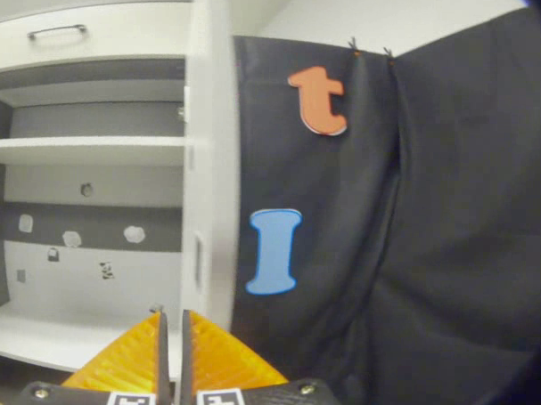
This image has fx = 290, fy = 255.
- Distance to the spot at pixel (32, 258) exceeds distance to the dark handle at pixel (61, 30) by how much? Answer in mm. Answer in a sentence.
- The spot at pixel (32, 258) is farther by 220 millimeters.
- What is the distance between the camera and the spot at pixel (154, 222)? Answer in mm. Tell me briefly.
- Roughly 593 millimeters from the viewpoint.
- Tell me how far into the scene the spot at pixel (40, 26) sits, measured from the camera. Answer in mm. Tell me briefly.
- Estimated at 256 millimeters.
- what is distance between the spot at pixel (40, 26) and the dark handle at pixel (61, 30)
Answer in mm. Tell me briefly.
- 46 millimeters
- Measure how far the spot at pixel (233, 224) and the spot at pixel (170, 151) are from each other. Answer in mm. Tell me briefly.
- Roughly 330 millimeters in a straight line.
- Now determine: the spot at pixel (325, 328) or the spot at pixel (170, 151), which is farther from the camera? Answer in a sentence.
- The spot at pixel (325, 328) is further away.
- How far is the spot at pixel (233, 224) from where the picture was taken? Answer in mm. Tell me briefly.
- Roughly 139 millimeters.
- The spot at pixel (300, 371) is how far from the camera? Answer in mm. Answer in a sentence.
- It's 846 millimeters away.
